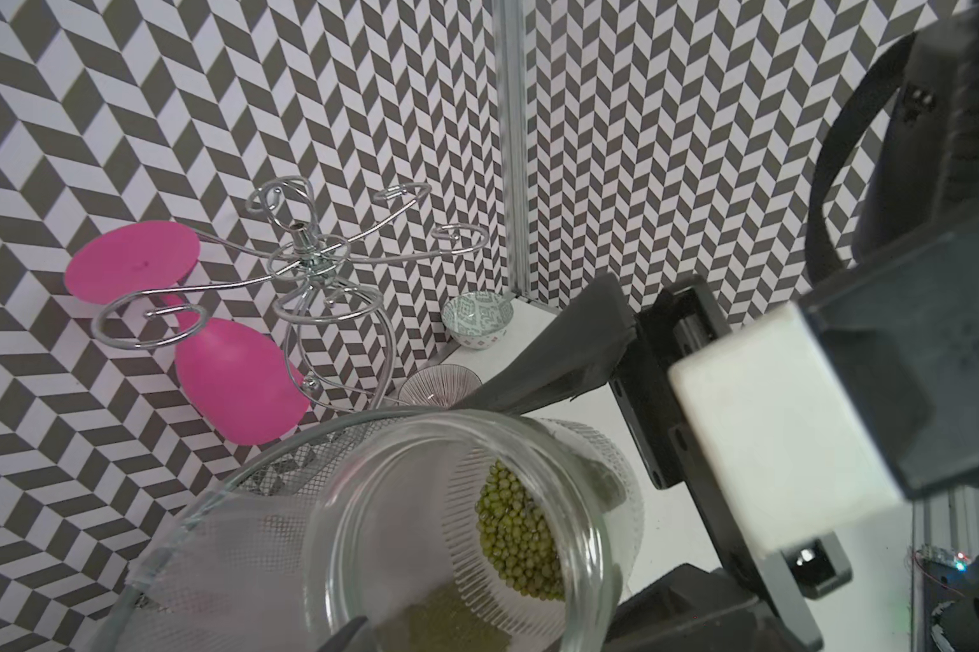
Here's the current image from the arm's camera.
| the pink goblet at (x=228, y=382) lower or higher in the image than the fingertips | higher |
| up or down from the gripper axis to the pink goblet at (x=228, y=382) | down |
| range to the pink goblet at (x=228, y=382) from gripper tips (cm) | 35.0 |
